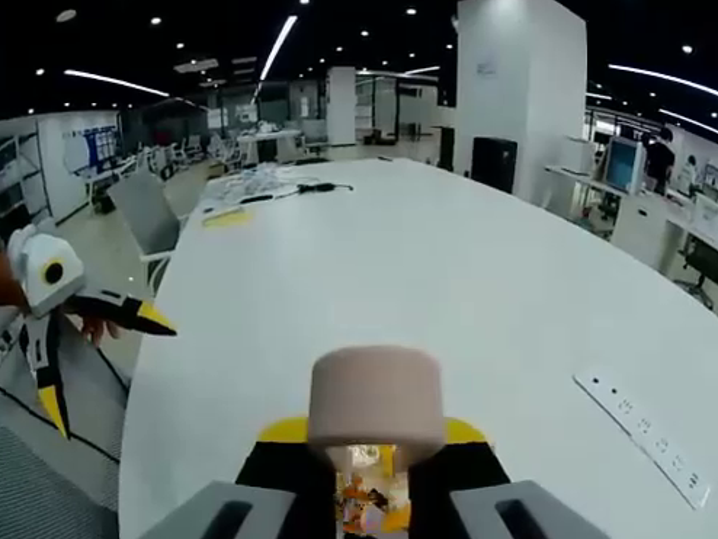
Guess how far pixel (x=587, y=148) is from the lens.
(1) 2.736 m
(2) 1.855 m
(2) 1.855 m
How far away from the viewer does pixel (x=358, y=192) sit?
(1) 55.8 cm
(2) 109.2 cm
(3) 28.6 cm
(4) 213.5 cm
(2) 109.2 cm
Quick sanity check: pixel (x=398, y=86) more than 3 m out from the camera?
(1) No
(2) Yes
(2) Yes
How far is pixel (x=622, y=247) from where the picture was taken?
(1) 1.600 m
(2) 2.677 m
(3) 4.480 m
(1) 1.600 m
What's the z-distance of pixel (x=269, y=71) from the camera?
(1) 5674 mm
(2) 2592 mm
(1) 5674 mm
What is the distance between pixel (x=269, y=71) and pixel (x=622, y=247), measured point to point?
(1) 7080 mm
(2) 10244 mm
(1) 7080 mm
